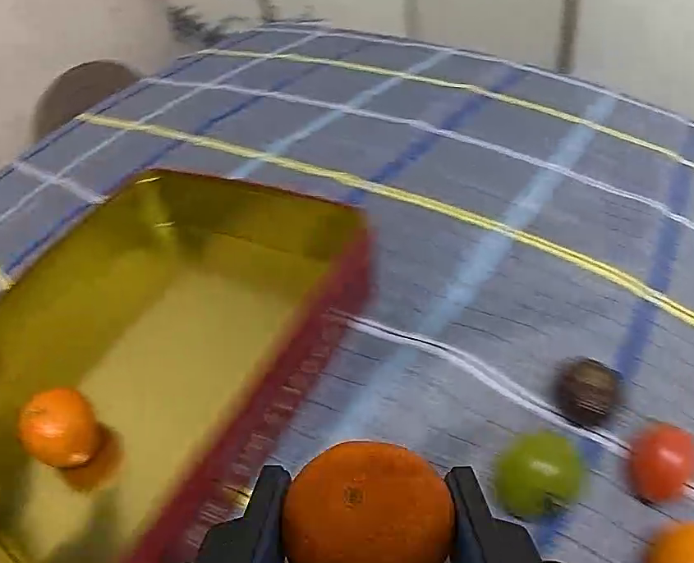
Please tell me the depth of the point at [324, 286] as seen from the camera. 8.6 in
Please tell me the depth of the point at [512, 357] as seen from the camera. 9.4 in
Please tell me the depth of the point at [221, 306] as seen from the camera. 11.2 in
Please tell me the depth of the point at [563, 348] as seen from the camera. 9.5 in
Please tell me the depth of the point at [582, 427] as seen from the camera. 8.1 in
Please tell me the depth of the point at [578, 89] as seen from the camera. 19.5 in
